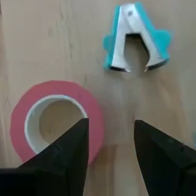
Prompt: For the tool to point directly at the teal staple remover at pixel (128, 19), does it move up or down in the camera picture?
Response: Up.

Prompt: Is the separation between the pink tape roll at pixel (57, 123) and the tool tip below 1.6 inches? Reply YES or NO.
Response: NO.

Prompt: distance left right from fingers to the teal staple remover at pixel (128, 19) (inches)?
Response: 0.6 inches to the right.

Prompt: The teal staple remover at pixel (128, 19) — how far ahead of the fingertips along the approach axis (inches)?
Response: Approx. 2.1 inches.

